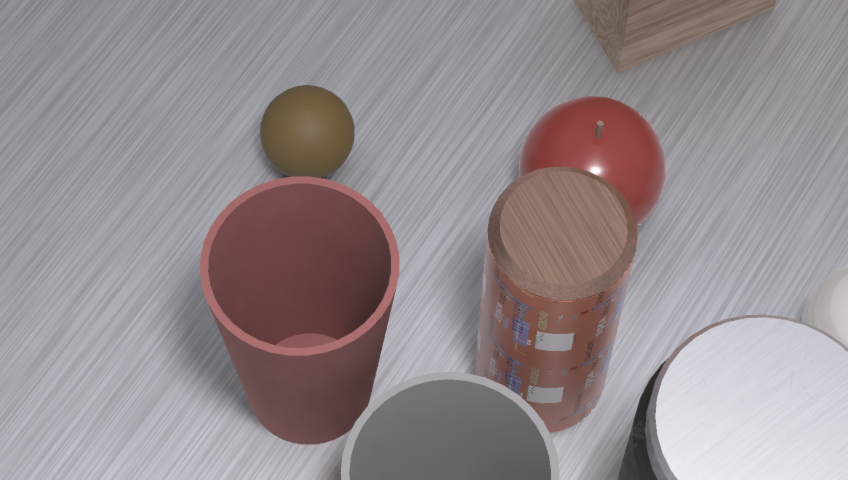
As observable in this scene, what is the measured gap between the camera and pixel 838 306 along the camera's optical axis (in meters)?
0.834

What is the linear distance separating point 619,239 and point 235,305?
15.7cm

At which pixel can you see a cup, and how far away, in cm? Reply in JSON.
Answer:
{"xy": [302, 295], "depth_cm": 85.0}

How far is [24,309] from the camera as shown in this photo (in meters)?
0.883

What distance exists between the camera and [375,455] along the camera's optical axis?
79.2 centimetres

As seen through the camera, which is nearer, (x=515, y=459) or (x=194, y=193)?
(x=515, y=459)

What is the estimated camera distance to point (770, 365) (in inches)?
27.97

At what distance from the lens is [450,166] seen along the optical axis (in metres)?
0.917

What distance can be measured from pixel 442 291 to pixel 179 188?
121mm

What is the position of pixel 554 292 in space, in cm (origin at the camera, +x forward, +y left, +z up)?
(74.5, -4.5, -1.8)

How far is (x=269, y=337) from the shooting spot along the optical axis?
86.5 cm

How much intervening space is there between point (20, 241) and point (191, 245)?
0.072m

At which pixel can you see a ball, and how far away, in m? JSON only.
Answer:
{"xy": [307, 132], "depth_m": 0.880}

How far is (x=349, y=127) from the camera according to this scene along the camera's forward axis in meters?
0.892

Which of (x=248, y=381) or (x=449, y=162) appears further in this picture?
(x=449, y=162)

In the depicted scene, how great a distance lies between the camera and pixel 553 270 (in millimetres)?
746

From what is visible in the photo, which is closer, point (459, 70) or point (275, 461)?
point (275, 461)

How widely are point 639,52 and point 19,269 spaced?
0.281 meters

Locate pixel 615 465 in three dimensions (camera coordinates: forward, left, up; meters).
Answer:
(0.857, -0.077, -0.090)
